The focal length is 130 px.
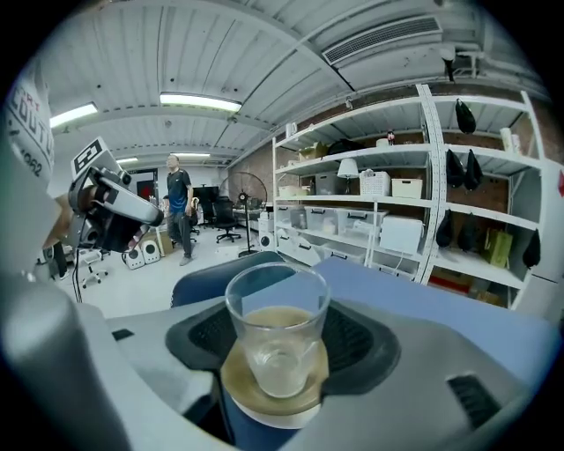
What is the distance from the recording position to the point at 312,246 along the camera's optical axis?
151.5 cm

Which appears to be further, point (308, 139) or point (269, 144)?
point (269, 144)

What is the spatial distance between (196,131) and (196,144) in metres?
0.743

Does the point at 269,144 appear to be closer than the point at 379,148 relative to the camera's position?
No

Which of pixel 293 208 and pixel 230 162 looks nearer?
pixel 293 208

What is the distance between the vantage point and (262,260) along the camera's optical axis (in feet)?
1.153

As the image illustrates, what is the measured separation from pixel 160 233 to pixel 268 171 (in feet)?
8.873

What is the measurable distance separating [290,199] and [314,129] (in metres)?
0.929

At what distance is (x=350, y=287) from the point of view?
0.267m

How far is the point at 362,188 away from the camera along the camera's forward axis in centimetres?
108.4

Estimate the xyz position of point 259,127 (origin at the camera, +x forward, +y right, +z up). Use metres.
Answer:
(2.462, -0.486, 2.239)

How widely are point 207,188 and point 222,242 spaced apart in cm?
298.2

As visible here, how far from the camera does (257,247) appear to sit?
8.922ft

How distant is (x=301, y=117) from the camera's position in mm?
1956

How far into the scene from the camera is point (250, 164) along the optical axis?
3722mm

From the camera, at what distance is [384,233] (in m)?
0.882

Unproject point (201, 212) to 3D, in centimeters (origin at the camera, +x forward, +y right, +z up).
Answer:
(450.2, -299.9, 63.4)

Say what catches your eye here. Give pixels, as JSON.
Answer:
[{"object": "clear glass", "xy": [277, 308]}, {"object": "blue table", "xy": [424, 303]}, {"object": "tan plate", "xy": [264, 410]}]
